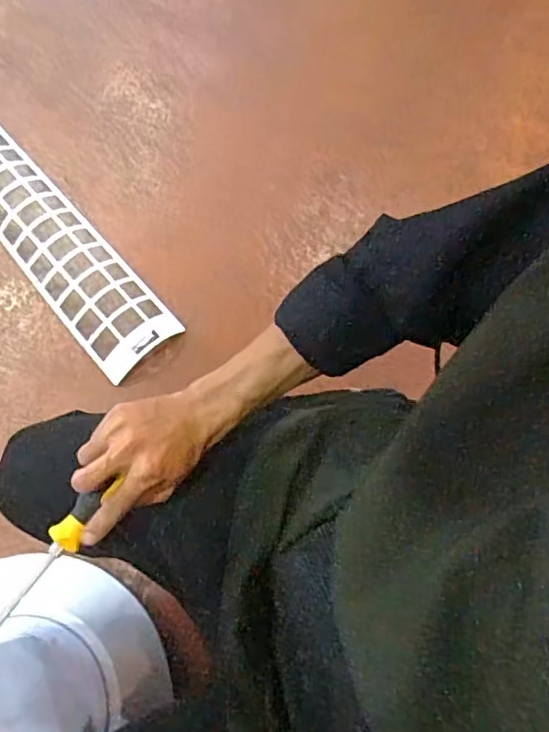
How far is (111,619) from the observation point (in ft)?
2.376

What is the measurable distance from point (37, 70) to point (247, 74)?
0.376 meters

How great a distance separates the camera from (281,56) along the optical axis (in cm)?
105.0

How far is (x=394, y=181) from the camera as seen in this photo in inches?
38.37

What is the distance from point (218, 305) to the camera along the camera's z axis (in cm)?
89.5

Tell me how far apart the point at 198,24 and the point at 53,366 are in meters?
0.669

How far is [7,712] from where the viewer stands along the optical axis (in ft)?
1.953

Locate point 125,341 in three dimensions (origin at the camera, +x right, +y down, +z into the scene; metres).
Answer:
(-0.216, -0.036, 0.838)

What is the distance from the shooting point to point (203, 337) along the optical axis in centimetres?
86.6

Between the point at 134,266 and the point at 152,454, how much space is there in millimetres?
521

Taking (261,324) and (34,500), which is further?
(261,324)

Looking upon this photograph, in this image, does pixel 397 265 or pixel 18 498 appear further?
pixel 18 498

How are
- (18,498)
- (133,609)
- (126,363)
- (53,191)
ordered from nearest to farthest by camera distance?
(18,498) → (133,609) → (126,363) → (53,191)

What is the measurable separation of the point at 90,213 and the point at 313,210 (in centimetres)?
36.4

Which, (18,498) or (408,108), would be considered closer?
(18,498)

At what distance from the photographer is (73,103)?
38.82 inches

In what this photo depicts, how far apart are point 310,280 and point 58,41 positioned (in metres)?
0.809

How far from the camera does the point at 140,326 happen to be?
84.3cm

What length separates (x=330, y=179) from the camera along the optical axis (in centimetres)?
97.1

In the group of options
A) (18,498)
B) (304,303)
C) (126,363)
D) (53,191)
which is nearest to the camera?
(304,303)

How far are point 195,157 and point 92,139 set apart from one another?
0.179m

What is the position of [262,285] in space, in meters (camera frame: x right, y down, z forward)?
(-0.019, -0.125, 0.902)

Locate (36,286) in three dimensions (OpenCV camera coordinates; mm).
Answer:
(-368, -124, 882)
